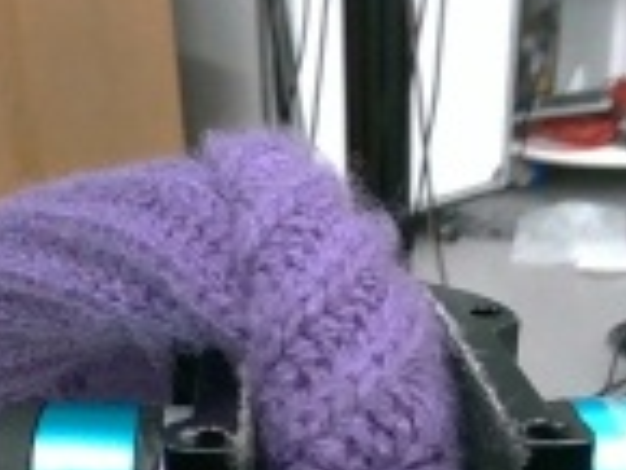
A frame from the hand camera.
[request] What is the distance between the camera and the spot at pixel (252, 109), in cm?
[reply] 228 cm.
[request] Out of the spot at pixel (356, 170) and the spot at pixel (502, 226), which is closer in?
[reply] The spot at pixel (356, 170).
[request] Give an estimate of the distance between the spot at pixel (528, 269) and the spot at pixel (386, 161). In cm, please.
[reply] 101 cm.
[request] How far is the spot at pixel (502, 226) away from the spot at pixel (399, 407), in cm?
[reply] 267 cm.
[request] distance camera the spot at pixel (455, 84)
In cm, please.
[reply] 243 cm.
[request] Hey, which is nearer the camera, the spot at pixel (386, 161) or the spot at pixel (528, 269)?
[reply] The spot at pixel (386, 161).
